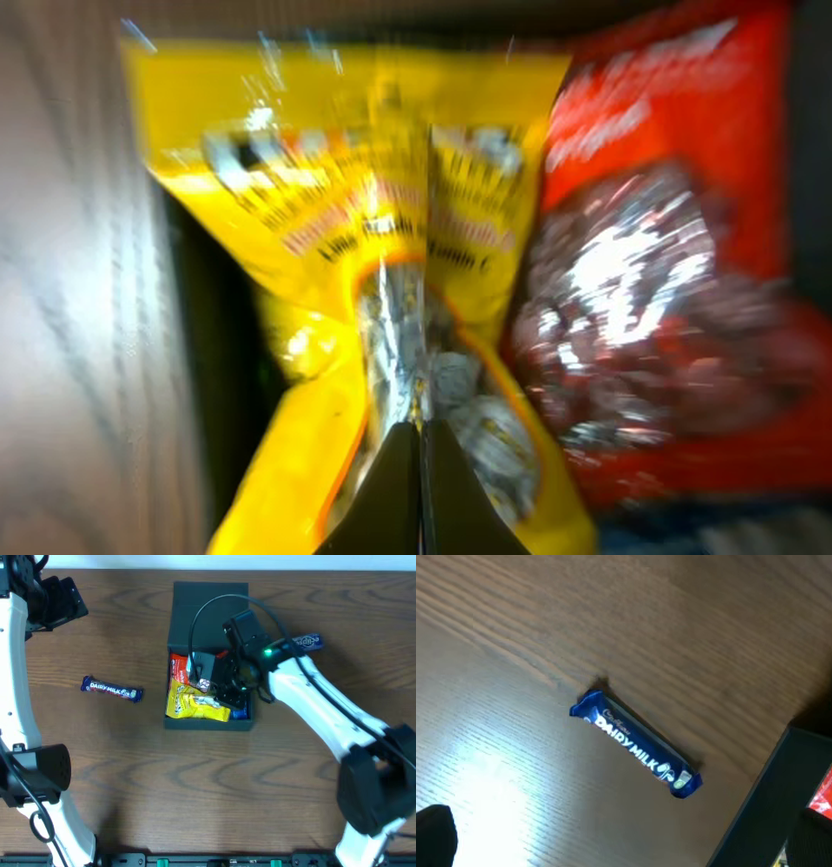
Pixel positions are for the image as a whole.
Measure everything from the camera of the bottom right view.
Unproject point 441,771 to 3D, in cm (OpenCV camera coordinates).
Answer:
(-18.2, 6.0, 35.9)

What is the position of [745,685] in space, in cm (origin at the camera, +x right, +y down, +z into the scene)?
(12.3, -2.6, 36.9)

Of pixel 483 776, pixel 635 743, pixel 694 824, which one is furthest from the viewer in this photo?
pixel 694 824

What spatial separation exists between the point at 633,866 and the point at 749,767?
0.526 ft

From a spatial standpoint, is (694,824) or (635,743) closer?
(635,743)

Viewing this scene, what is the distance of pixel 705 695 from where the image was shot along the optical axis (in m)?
0.368

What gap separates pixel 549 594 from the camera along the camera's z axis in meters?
0.341

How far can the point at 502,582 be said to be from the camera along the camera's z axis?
336 mm

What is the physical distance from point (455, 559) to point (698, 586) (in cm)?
23.1

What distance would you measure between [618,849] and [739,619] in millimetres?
266

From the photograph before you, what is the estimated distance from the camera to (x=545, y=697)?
0.355 meters

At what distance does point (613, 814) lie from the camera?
37.9cm

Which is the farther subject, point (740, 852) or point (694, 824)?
point (694, 824)

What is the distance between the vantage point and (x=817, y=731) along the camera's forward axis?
38.2cm

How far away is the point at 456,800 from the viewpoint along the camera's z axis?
364 millimetres

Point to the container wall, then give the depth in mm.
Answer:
(773,820), 332 mm

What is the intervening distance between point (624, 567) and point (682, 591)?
0.200 feet

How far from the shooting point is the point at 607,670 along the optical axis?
0.356m
